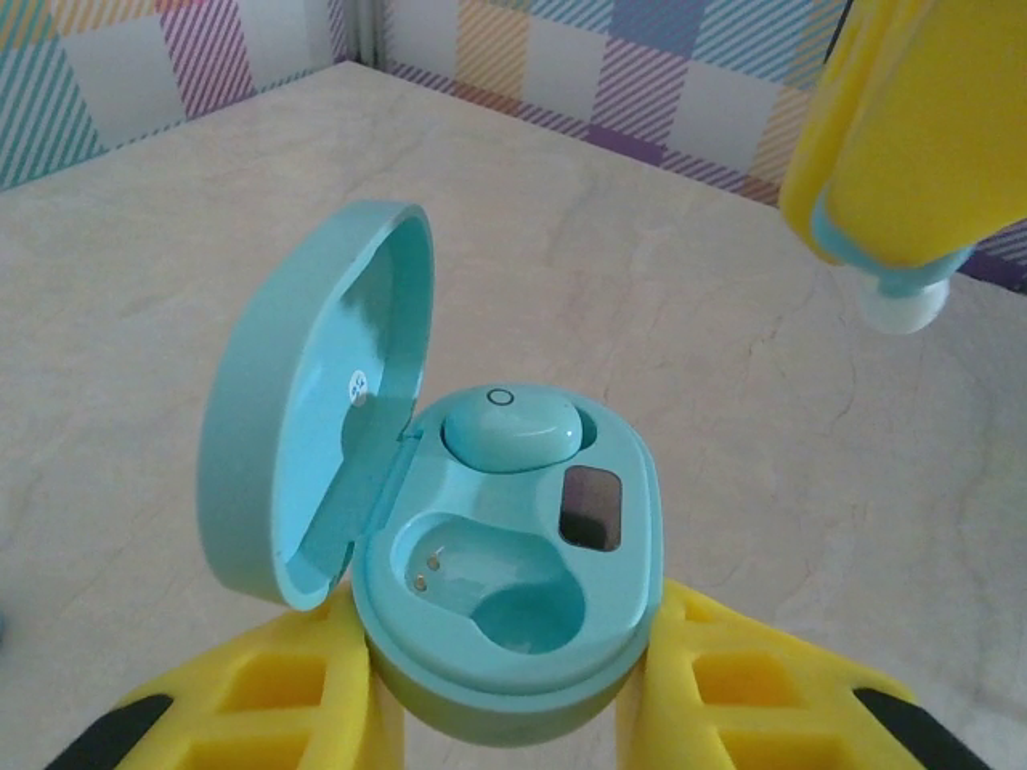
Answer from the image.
### Find the lid in the image. Is the earbud to the right or left of it?
(A) left (B) right
(B)

### If the lid were pushed to the earbud, would it move closer to the viewer or farther from the viewer?
(A) closer (B) farther
(B)

